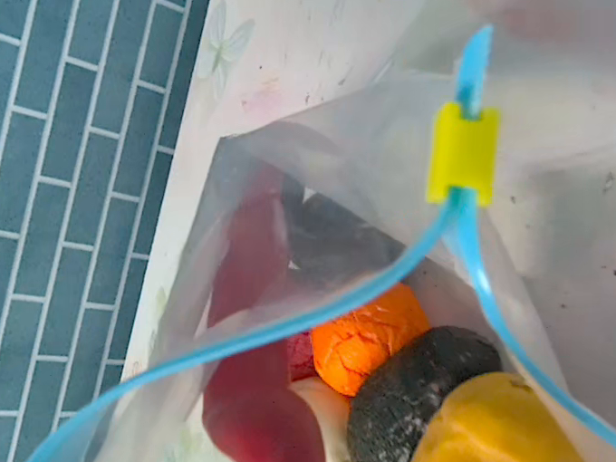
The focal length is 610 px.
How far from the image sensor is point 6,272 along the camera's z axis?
0.654m

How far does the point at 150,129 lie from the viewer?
712 mm

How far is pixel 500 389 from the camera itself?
20.2cm

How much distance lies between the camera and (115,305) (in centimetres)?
72.9

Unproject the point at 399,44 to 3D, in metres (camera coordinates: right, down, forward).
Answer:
(0.058, -0.112, 0.392)

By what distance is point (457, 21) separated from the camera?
0.355 metres

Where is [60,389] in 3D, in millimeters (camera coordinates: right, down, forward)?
(-290, 174, 712)

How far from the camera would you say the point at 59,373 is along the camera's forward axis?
707 millimetres

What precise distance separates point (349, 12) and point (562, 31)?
181mm

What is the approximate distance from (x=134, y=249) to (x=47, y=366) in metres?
0.157

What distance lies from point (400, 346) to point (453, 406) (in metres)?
0.080

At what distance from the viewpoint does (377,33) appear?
41.1cm

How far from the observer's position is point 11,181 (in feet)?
2.096

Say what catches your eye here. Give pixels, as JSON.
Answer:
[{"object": "yellow slider", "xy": [461, 153]}, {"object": "red chili", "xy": [262, 431]}]
